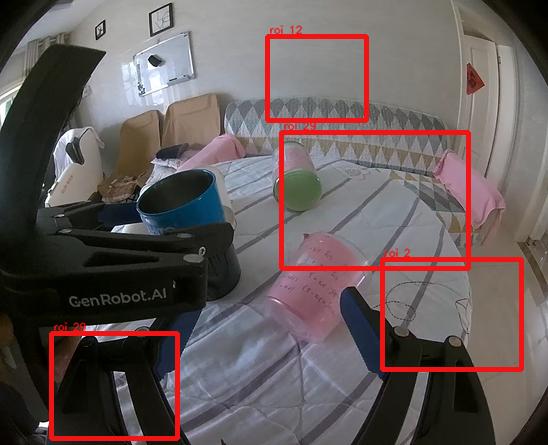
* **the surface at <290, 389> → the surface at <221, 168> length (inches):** 16.4
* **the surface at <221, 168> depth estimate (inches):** 17.0
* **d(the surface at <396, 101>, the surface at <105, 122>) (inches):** 102.1
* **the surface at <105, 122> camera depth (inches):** 56.2
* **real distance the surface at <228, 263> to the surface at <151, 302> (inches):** 4.7
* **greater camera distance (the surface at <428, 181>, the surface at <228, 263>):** surface at <428, 181>
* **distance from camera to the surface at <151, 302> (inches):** 2.4
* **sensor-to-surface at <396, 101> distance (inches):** 41.7
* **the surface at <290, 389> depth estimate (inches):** 4.8
